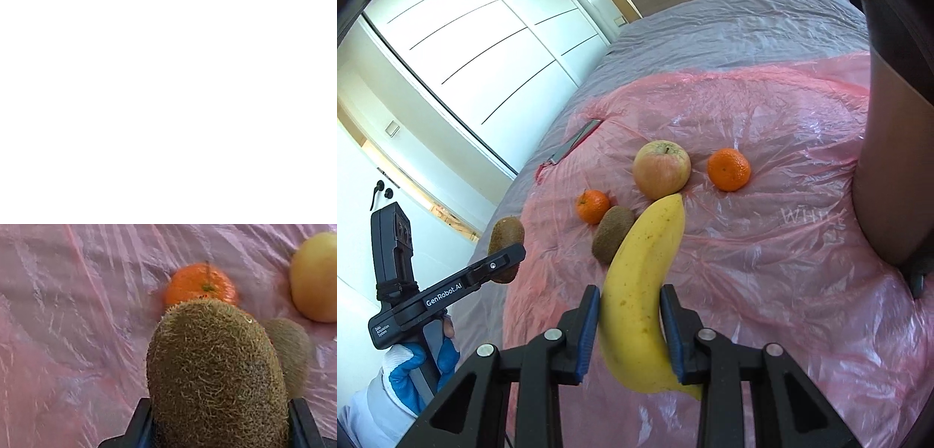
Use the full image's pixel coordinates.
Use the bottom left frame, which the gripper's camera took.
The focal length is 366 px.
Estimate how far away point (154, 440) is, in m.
0.100
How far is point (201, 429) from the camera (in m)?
0.087
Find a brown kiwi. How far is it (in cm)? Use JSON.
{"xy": [217, 407], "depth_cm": 8.8}
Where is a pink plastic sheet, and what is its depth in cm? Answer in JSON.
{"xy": [98, 271], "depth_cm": 22.9}
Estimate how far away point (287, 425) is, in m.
0.100
